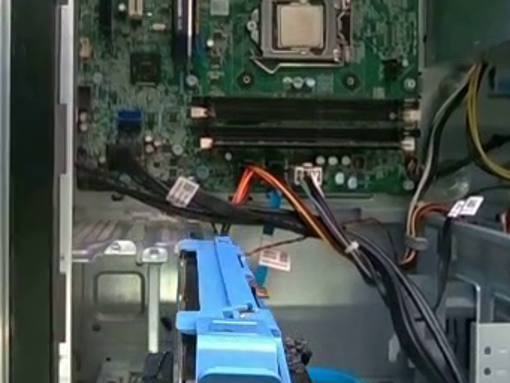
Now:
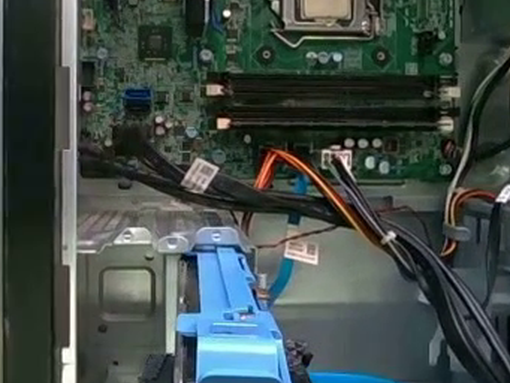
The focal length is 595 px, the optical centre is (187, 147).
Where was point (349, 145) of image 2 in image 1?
[320, 163]
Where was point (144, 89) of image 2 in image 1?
[135, 110]
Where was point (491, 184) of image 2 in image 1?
[450, 198]
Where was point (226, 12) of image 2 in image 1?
[209, 42]
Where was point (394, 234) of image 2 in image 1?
[357, 244]
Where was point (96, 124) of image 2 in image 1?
[91, 143]
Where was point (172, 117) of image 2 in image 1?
[160, 136]
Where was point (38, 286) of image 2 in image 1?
[38, 290]
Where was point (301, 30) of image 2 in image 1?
[278, 58]
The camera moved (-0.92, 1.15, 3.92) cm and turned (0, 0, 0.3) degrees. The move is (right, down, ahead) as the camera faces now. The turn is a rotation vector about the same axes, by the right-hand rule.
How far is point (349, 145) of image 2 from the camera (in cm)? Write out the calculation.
Match in image 1: (320, 163)
Lens distortion: small
Corrected for the turn = (320, 163) rotated by (0, 0, -0.3) degrees = (320, 162)
Shift in x = 320 - 349 = -29 px
Pixels from centre = 320 - 187 = 133 px
Depth = (focal length · move right - pixels from centre · move ahead) / shift = (595 · (-0.92) - 133 · 3.92) / (-29) = (-547.4 - 521.36) / (-29) = -1068.76 / (-29) = 36.9 cm
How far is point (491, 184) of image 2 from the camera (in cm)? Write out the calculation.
Match in image 1: (450, 198)
Lens distortion: small
Corrected for the turn = (450, 198) rotated by (0, 0, -0.3) degrees = (450, 197)
Shift in x = 450 - 491 = -41 px
Pixels from centre = 450 - 187 = 263 px
Depth = (focal length · move right - pixels from centre · move ahead) / shift = (595 · (-0.92) - 263 · 3.92) / (-41) = (-547.4 - 1030.96) / (-41) = -1578.36 / (-41) = 38.5 cm
